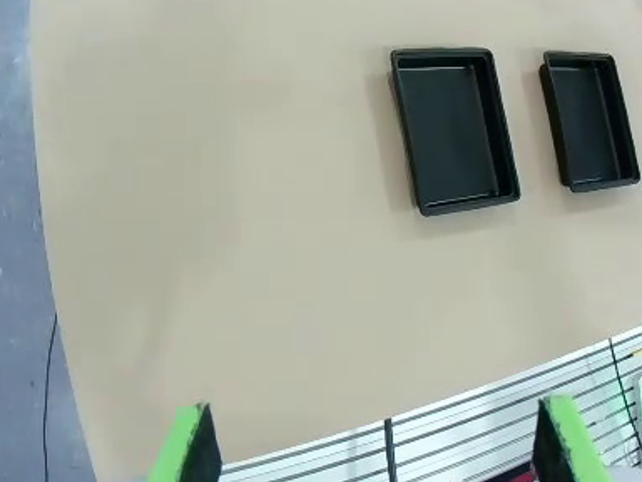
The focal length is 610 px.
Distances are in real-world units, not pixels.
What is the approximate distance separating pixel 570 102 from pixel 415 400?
45.1 centimetres

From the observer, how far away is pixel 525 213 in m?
0.722

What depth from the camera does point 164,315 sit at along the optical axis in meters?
0.569

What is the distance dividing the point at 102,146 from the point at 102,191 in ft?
0.144

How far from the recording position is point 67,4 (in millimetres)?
551

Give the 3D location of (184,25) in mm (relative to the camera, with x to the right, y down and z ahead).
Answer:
(-145, -222, 592)

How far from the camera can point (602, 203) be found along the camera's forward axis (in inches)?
30.32

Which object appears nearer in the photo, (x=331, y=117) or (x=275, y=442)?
(x=275, y=442)

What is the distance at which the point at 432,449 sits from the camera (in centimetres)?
80.0

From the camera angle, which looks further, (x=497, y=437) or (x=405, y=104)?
(x=497, y=437)

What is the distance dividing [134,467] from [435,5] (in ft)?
2.050

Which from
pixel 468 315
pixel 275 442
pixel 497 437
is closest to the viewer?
pixel 275 442

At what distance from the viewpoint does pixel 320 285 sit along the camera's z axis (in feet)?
2.046

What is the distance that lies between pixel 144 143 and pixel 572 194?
0.539 metres

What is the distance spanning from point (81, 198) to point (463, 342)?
17.48 inches

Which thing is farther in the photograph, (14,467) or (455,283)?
(14,467)

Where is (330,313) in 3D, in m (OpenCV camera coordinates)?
(0.009, 0.076, 0.625)

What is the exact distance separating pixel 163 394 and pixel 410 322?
276mm

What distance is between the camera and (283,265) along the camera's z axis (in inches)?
24.11

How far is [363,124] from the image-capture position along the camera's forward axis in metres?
0.653

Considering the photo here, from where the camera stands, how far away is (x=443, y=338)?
66.9 cm

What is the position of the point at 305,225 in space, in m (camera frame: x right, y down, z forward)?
(-0.017, -0.016, 0.624)

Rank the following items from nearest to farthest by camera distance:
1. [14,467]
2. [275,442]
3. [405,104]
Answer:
[275,442] → [405,104] → [14,467]
